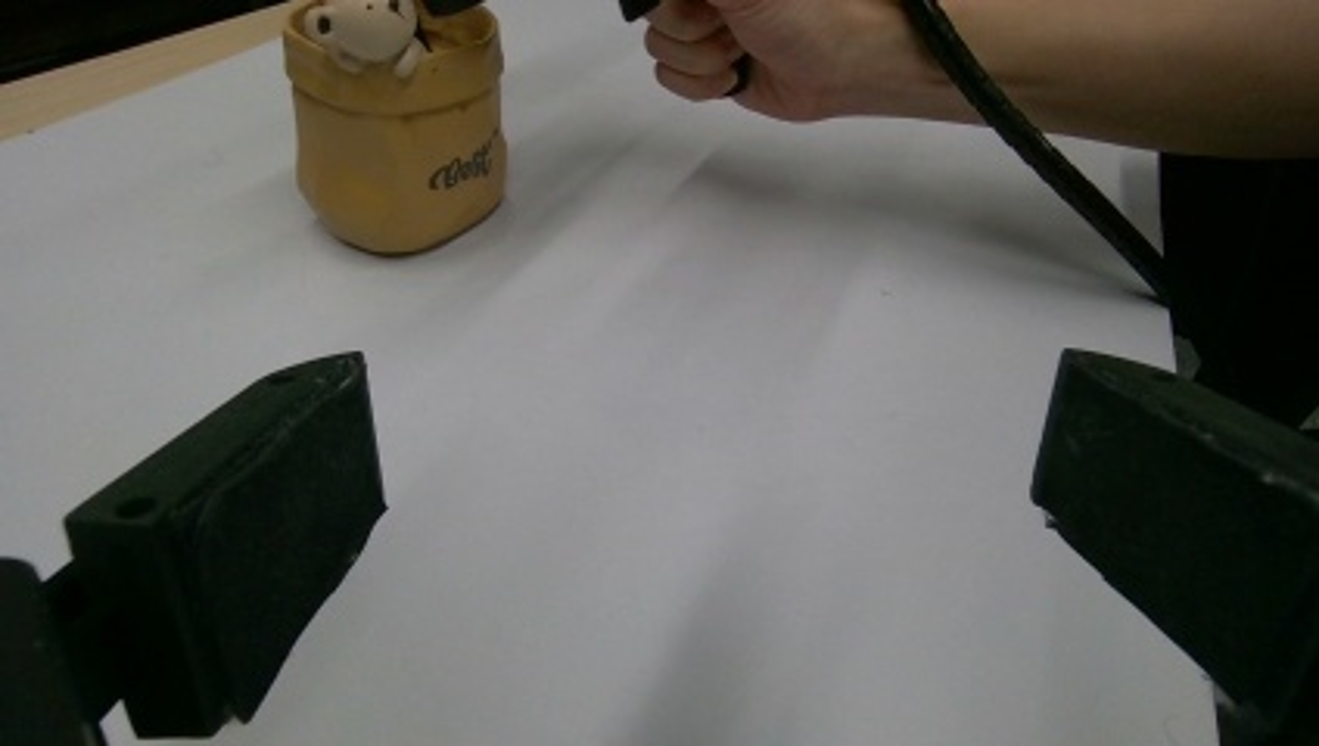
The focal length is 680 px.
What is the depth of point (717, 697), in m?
0.165
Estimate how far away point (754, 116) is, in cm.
40.7
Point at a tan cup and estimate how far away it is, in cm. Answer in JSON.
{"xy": [399, 135], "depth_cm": 23.6}
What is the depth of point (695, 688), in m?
0.166
